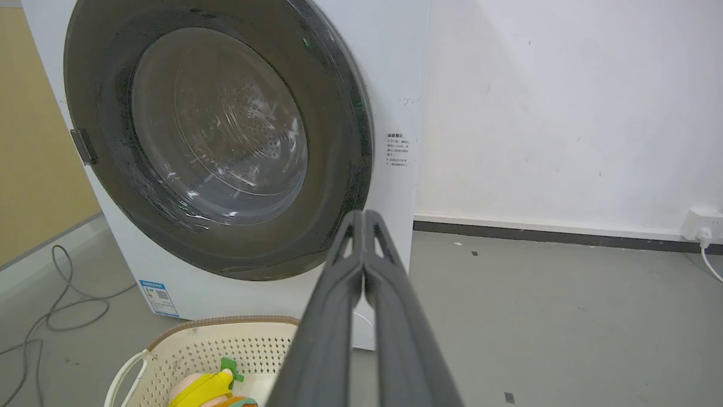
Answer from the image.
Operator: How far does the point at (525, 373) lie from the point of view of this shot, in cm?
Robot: 60.0 centimeters
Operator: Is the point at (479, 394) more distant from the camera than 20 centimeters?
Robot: Yes
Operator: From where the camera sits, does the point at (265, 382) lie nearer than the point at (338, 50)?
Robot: No
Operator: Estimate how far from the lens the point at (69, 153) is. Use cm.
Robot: 93.0 centimeters
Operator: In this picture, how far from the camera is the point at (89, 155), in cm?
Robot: 46.1 centimeters
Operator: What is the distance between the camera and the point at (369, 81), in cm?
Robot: 37.2 centimeters
